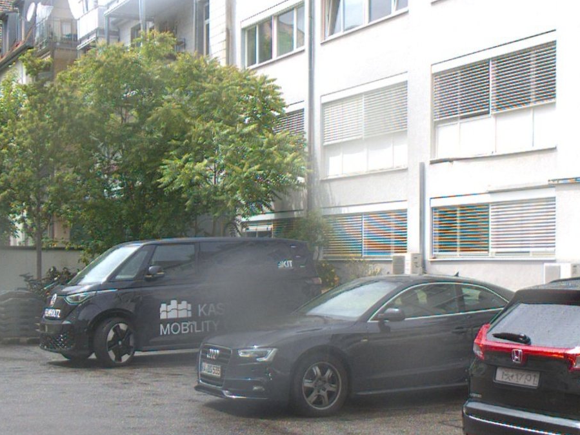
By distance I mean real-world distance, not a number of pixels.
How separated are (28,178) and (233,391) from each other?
56.8 ft

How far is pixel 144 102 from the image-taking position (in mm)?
28635

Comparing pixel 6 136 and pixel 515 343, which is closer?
pixel 515 343

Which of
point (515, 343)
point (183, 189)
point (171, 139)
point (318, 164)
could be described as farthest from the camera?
point (318, 164)

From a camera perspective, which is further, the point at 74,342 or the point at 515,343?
the point at 74,342

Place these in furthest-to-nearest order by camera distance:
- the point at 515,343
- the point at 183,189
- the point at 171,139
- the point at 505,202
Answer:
the point at 171,139 > the point at 183,189 > the point at 505,202 > the point at 515,343

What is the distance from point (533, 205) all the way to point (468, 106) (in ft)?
10.2

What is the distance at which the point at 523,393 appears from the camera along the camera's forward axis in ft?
22.8

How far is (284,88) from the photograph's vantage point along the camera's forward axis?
1270 inches

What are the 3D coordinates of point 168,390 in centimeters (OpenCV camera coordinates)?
(-147, 199, 1243)

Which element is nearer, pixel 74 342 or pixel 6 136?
pixel 74 342

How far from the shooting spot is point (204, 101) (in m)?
29.0

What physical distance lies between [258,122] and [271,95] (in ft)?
2.64

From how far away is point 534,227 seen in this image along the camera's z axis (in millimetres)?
22604

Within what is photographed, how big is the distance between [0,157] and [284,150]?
774 centimetres

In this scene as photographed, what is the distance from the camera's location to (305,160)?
2798cm

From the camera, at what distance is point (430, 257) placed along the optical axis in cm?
2566

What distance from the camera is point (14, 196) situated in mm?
27126

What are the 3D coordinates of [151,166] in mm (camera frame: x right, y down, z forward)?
(-3767, -1303, 28145)

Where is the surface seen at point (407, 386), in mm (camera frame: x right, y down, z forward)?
(1233, 1704, 10999)

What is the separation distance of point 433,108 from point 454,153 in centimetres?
132

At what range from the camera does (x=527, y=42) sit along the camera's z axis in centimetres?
2281

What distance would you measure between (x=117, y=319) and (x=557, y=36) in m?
11.5
